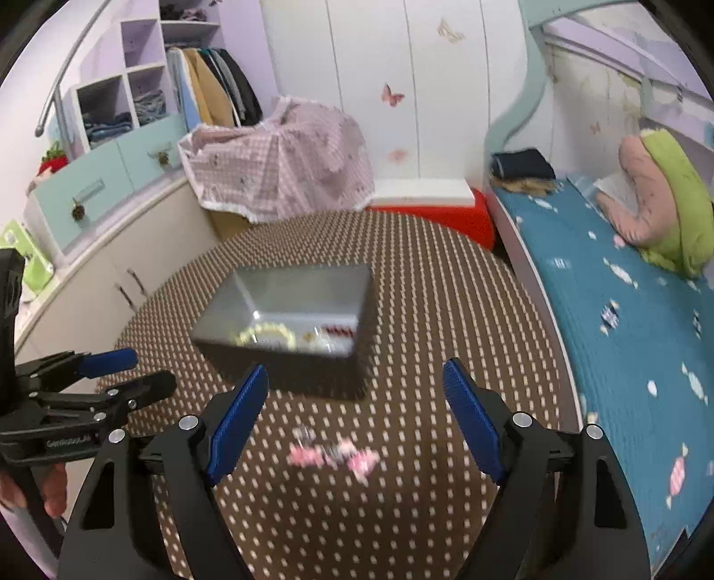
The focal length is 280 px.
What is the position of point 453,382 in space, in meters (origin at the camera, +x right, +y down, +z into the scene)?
(0.041, 0.035, 0.104)

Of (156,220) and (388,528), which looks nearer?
(388,528)

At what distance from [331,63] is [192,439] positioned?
5.438 ft

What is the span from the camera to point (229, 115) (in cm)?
103.6

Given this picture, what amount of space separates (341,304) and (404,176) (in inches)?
57.05

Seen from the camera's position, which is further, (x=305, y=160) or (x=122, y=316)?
(x=305, y=160)

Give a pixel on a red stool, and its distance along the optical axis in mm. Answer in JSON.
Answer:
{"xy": [446, 214], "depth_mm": 1234}

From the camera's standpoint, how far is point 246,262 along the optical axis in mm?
408

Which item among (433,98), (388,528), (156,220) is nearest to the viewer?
(388,528)

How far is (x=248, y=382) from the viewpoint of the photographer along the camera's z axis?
99mm

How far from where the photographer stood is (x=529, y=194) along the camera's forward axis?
42.59 inches

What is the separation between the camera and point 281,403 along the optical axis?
0.728 ft

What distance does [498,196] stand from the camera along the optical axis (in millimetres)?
1145

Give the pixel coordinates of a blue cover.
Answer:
(625, 312)

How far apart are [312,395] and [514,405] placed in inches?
6.62

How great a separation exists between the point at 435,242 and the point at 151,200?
99.3 cm

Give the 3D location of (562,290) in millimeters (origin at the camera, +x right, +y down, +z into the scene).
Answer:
(606, -17, 627)

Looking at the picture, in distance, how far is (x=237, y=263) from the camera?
41.4cm

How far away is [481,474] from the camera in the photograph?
149 mm
